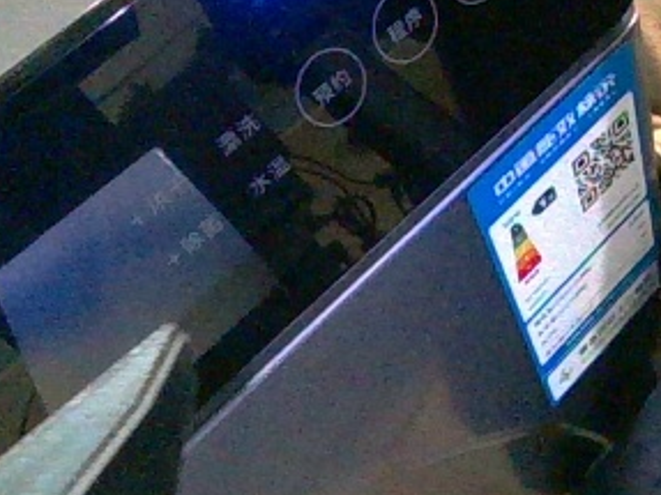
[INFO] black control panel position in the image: 367,21
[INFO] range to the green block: Not found
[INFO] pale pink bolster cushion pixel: No pale pink bolster cushion in view
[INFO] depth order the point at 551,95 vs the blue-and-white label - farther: The blue-and-white label
